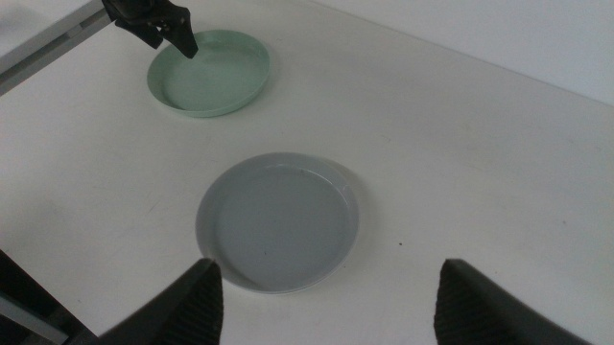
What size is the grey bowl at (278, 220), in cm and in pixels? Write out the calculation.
Actual span ≈ 18.3 cm
Edges: (196, 222), (359, 222)
Span in pixels = 359 − 196 = 163 px
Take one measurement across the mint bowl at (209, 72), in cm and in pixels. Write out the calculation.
Actual span ≈ 18.4 cm
Edges: (148, 73), (269, 73)
Span in pixels = 269 − 148 = 121 px
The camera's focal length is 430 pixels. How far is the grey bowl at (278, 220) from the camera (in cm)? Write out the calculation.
Depth = focal length × actual span ÷ span in pixels = 430 × 18.3 ÷ 163 = 48.3 cm
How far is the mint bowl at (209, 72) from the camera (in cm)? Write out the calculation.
Depth = focal length × actual span ÷ span in pixels = 430 × 18.4 ÷ 121 = 65.4 cm
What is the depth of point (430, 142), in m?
0.560
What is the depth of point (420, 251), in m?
0.471
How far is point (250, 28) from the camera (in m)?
0.736
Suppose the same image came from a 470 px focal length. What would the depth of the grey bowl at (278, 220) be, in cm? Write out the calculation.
Depth = focal length × actual span ÷ span in pixels = 470 × 18.3 ÷ 163 = 52.8 cm
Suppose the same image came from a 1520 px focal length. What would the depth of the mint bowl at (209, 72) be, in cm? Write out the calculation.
Depth = focal length × actual span ÷ span in pixels = 1520 × 18.4 ÷ 121 = 231.1 cm
